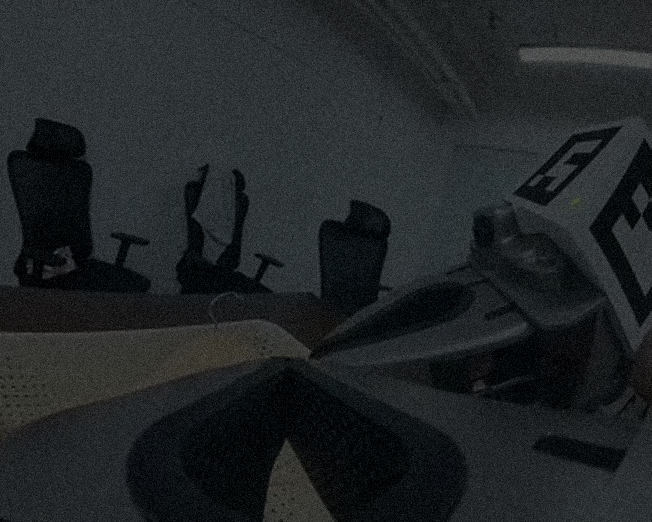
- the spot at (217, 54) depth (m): 1.42
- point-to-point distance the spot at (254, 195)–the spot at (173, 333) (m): 1.81
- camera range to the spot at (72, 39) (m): 0.83
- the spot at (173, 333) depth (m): 0.27
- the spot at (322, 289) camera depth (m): 1.33
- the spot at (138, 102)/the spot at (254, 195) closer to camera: spot at (138, 102)
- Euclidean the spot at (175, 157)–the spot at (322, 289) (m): 1.21
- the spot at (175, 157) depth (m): 1.49
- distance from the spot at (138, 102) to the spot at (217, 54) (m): 0.62
